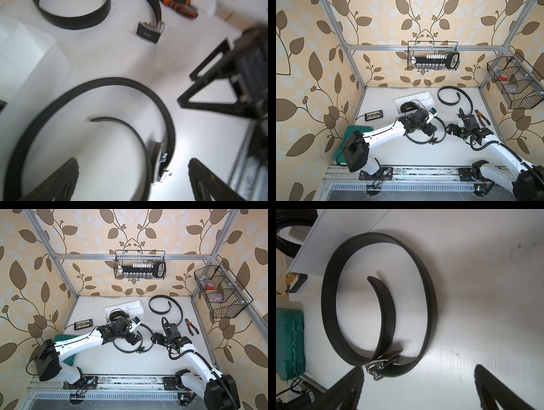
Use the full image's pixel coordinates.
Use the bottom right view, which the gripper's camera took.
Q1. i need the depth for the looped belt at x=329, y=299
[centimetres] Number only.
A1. 32.1

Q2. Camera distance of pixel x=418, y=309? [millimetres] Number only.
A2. 192

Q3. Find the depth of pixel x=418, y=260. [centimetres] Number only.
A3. 17.8

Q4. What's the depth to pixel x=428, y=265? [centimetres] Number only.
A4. 18.0

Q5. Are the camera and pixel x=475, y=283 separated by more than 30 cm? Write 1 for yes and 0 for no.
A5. 0

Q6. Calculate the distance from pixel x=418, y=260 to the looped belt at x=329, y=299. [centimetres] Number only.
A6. 27.7

